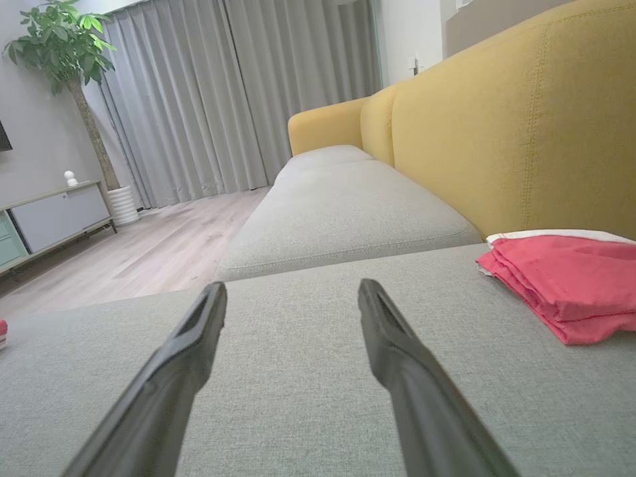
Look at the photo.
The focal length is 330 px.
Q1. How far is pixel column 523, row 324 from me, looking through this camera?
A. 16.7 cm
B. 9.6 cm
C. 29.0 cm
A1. C. 29.0 cm

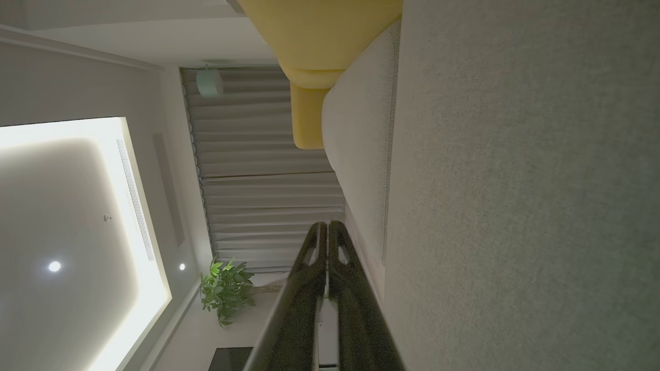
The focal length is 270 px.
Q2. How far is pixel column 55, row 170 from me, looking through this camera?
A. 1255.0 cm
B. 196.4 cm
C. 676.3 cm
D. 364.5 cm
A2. B. 196.4 cm

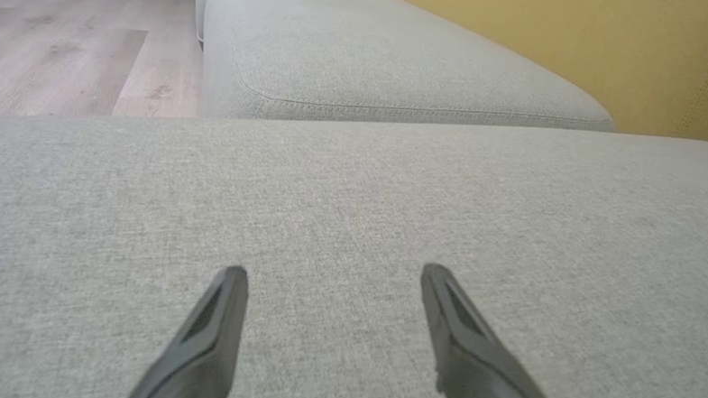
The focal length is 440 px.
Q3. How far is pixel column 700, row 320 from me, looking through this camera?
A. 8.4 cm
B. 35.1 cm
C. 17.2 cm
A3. C. 17.2 cm

